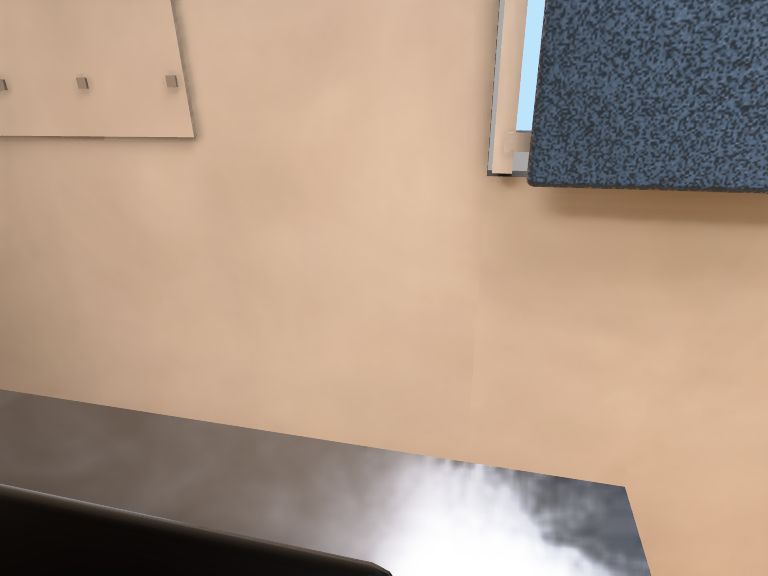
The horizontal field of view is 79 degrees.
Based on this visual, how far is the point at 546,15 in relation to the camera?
0.506 metres

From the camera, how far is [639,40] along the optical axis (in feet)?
1.618

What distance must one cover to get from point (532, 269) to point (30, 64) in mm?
850

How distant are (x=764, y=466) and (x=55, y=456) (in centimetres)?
93.7

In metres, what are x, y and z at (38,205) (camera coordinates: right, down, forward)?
(-0.637, -0.152, 0.860)

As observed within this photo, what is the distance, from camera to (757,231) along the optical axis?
606 millimetres

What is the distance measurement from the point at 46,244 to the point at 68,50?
0.369m

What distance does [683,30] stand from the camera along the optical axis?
0.481 m

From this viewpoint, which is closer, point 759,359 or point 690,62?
point 690,62

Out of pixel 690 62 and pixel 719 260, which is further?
pixel 719 260

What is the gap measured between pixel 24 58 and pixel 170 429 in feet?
2.717

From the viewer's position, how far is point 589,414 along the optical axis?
2.523 feet

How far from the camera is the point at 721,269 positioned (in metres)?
0.634

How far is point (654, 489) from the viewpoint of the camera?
0.798m

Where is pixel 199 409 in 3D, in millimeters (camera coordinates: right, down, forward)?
(-386, 254, 976)

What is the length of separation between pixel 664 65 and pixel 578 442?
1.915ft

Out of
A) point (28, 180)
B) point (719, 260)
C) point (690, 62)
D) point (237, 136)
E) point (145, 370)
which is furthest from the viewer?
point (145, 370)

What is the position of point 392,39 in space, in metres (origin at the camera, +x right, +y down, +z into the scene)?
(0.011, -0.328, 0.615)

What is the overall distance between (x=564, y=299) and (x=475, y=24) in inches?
15.71

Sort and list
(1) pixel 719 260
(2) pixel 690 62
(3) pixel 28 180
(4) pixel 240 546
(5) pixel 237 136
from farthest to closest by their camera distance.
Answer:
1. (3) pixel 28 180
2. (5) pixel 237 136
3. (1) pixel 719 260
4. (2) pixel 690 62
5. (4) pixel 240 546

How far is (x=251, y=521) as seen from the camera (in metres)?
0.166

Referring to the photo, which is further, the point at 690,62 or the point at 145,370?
the point at 145,370

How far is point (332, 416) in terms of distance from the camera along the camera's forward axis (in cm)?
89.9
